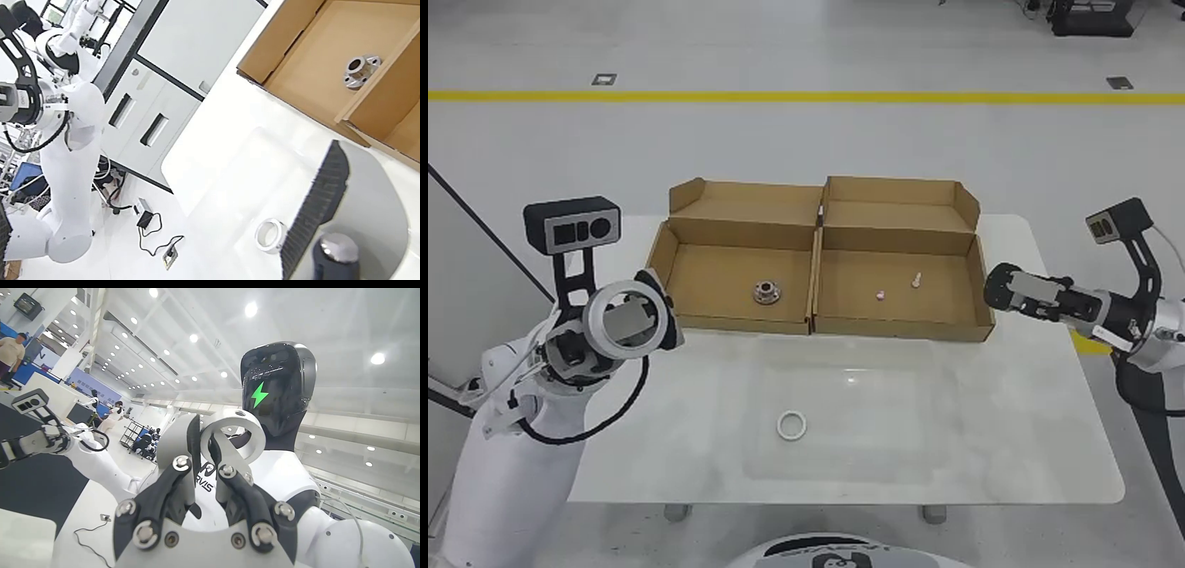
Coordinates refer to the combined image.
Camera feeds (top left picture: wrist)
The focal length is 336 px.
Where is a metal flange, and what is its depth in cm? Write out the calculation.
Pixel: (360, 68)
Endpoints: (346, 85), (369, 57)
Size in pixels = sqrt((369 - 346)^2 + (85 - 57)^2) = 36 px
Physical size ≈ 5.0 cm
Distance = focal length * physical size / size in pixels = 336 * 5.0 / 36 = 46.7 cm
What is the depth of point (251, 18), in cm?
104.8
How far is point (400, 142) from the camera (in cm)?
38.1
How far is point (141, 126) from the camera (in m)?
1.059
